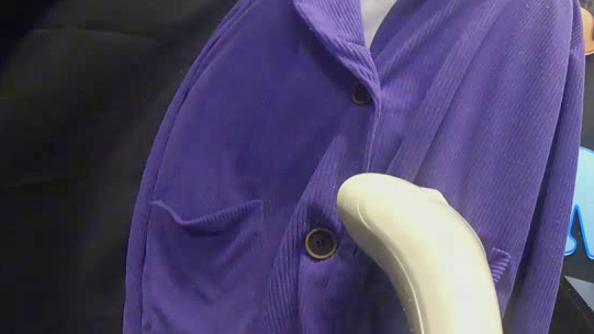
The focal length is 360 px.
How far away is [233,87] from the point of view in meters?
0.32

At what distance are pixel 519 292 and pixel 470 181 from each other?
0.11 m

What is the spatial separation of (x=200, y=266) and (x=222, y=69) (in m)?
0.20

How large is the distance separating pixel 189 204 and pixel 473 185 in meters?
0.23

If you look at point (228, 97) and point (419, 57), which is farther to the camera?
point (228, 97)

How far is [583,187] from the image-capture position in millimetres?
637

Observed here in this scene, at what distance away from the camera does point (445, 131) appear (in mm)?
235

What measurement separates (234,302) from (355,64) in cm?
22.0

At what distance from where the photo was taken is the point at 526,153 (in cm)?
22.1

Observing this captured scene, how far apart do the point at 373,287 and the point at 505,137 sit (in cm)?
15.3

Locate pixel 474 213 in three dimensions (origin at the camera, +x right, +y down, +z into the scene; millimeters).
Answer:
(119, 34, 220)

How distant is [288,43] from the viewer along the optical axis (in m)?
0.29

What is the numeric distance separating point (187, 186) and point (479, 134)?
24.2 cm

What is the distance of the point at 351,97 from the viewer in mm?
251

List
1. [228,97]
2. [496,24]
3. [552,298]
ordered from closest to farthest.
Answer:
[552,298] → [496,24] → [228,97]

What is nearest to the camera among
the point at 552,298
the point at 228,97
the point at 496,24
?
the point at 552,298

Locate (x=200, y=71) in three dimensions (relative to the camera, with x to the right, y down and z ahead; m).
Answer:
(-0.111, -0.117, 0.358)

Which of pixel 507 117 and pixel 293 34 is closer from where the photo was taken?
pixel 507 117

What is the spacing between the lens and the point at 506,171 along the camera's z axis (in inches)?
8.69

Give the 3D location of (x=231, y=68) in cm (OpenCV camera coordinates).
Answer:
(-7.0, -10.5, 32.4)

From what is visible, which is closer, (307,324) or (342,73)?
(307,324)

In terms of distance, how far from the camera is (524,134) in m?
0.22

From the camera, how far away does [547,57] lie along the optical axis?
0.23 m
